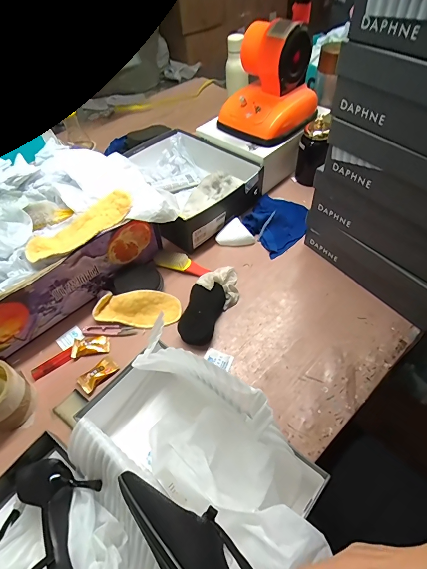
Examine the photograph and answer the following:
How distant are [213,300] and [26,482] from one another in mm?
389

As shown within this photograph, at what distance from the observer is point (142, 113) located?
113.7 centimetres

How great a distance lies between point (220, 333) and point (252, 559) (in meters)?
0.348

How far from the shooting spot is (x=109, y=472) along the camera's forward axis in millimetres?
407

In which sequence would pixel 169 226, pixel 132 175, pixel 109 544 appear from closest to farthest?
pixel 109 544
pixel 132 175
pixel 169 226

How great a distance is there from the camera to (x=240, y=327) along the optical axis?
2.050 ft

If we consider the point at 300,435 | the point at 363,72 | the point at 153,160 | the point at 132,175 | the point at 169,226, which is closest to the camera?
the point at 363,72

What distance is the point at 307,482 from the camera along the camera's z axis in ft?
1.494

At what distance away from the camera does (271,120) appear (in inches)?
29.53

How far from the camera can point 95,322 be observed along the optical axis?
0.635m

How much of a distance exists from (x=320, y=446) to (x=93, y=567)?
1.057 ft

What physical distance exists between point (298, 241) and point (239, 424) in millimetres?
425

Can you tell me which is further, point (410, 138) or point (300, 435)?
point (300, 435)

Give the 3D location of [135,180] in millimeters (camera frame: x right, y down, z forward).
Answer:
(-147, -198, 637)

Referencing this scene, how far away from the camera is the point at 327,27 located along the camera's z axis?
3.365 feet

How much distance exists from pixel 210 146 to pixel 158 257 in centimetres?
33.8

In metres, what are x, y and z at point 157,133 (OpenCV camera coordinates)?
(-0.151, -0.406, 0.905)

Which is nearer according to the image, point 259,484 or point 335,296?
point 259,484

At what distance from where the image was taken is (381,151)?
1.539 feet

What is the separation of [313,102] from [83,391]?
80.5 centimetres

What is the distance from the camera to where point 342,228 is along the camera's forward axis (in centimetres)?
61.5

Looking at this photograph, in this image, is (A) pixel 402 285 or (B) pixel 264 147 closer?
(A) pixel 402 285

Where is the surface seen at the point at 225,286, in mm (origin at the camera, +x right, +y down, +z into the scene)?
(24, 3, 652)
